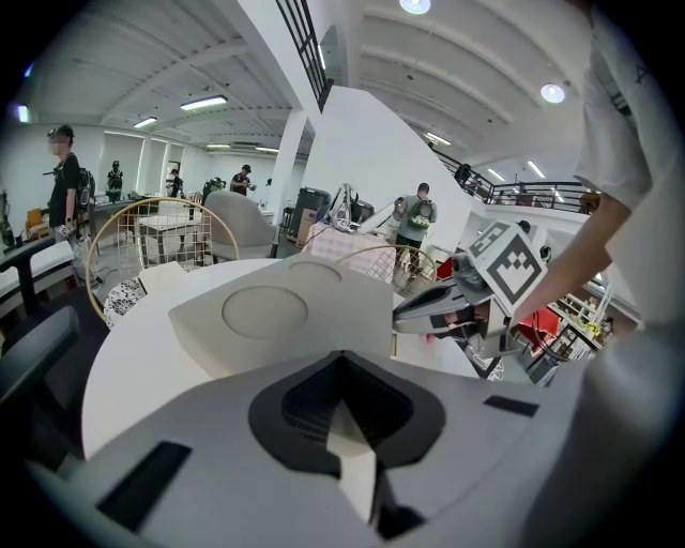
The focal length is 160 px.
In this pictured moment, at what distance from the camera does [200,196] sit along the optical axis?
10.847 ft

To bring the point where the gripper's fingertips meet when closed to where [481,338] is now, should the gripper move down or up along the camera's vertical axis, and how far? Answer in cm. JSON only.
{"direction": "down", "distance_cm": 2.5}

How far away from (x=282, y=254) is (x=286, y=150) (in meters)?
1.771

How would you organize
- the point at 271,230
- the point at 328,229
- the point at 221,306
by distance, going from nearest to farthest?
the point at 221,306 → the point at 271,230 → the point at 328,229

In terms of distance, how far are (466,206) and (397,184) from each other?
181.6cm

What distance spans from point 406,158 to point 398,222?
1.410m

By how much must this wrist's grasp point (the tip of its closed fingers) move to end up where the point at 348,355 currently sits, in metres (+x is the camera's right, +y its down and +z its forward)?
(-0.004, 0.000, -0.012)

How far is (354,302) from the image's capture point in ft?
0.588

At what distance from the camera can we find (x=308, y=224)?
2586mm

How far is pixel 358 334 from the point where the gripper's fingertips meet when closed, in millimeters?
32

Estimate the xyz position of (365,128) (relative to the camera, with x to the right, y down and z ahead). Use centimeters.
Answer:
(49.0, -305.0, 270.3)

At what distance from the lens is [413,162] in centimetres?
291.7

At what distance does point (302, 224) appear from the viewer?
2592 millimetres

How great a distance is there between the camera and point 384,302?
0.646ft

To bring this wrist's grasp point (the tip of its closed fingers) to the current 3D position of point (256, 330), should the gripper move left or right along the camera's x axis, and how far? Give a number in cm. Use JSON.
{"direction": "left", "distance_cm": 7.9}

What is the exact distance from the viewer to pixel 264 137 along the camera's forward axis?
3.614 metres

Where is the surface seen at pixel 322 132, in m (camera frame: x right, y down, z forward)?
(-0.412, -3.009, 2.764)

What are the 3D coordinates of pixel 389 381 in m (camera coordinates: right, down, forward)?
(0.023, 0.053, 0.068)

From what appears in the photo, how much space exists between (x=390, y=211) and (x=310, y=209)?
1.727 metres

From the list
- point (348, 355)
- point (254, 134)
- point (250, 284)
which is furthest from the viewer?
point (254, 134)

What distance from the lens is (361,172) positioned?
119.99 inches

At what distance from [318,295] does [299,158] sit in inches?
210.86

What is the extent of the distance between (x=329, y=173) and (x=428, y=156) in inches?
88.11

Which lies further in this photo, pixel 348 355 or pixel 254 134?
pixel 254 134

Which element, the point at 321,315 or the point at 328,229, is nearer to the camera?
the point at 321,315

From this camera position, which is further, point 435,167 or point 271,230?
point 435,167

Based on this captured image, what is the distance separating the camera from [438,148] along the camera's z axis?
5549 mm
